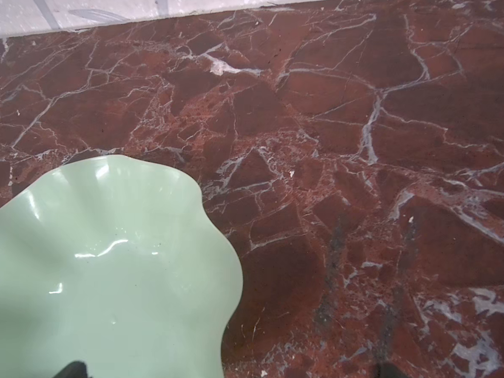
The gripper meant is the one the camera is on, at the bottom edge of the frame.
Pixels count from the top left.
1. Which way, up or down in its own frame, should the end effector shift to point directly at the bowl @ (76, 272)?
In the gripper frame, pointing straight at the bowl @ (76, 272) requires the gripper to move down.
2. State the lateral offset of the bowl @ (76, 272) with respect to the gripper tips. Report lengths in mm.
The sideways correction needed to align the end effector with the bowl @ (76, 272) is 132 mm left.
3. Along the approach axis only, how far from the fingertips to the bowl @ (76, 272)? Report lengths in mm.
Along the gripper's pointing direction, the bowl @ (76, 272) lies ahead of the fingertips by 148 mm.
